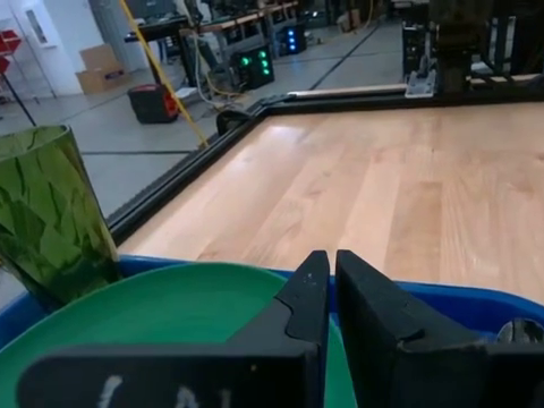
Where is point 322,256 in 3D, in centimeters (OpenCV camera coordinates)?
(1.4, 1.4, 9.8)

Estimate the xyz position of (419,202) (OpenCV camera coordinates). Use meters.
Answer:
(0.162, -0.002, 0.390)

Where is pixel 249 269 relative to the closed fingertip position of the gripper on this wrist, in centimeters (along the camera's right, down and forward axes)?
(-3.6, 3.1, 18.1)

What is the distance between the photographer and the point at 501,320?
23.0 cm

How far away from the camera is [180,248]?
1.339 feet

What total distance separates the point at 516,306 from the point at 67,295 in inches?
12.80

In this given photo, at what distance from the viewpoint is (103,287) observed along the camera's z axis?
12.36 inches

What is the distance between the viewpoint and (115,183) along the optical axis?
2706 millimetres

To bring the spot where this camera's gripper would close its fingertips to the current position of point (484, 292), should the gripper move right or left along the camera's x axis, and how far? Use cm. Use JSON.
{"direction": "right", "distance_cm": 12.8}

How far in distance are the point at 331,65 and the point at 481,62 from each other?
346.9 centimetres

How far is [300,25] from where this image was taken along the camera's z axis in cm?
457.2

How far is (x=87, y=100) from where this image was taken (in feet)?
18.133

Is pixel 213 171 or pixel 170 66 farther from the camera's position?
pixel 170 66

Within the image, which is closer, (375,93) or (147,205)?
(147,205)

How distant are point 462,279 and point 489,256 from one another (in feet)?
0.123

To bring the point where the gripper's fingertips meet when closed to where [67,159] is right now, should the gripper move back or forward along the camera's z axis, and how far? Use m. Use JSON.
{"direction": "forward", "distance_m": 0.157}

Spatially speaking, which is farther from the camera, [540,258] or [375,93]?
[375,93]

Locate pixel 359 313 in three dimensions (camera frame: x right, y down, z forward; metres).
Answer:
(0.020, 0.024, 0.080)

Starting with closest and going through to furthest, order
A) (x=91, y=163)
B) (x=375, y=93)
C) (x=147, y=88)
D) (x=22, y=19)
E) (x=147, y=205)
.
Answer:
(x=147, y=205)
(x=375, y=93)
(x=91, y=163)
(x=147, y=88)
(x=22, y=19)

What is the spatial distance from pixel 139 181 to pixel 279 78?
1909mm

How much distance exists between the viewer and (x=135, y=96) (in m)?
3.861

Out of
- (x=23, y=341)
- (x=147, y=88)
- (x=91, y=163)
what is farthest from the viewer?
(x=147, y=88)

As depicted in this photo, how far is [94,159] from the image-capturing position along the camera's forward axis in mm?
3262

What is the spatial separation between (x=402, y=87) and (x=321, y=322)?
2.380 ft

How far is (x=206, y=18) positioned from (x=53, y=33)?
2.478 meters

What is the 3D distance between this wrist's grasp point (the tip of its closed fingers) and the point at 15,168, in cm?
22.7

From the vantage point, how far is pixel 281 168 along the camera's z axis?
1.770 feet
